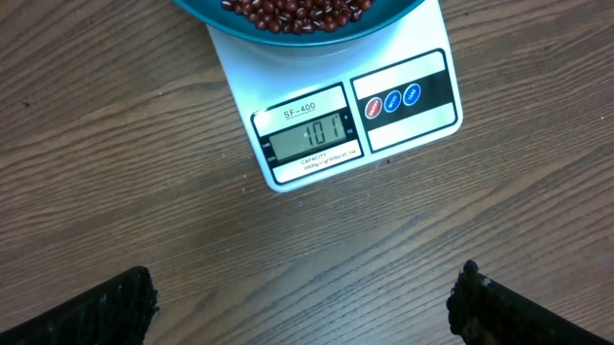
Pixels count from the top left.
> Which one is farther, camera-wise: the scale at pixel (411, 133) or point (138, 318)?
The scale at pixel (411, 133).
